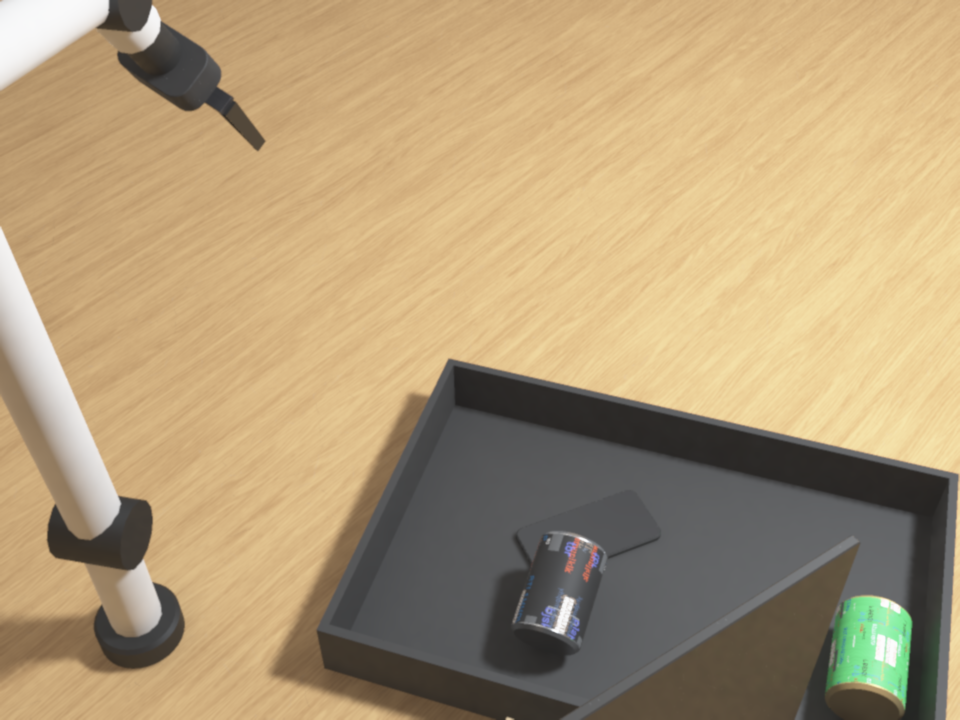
Could you estimate how far pixel (93, 444) is from the camera?
1.03 m
How far is pixel (384, 69) from me, looking through this camera?
2.04 m
Tell me how far into the scene the can @ (559, 593) sits, measured from the camera.
1.18 m
If you measured straight from pixel (103, 648) to the can @ (559, 593) with a ruler, what would you get?
0.47 m
Compute the depth of pixel (103, 648) in camera coordinates.
1.21 m
Is pixel (360, 554) further back in the scene than pixel (105, 423)?
no
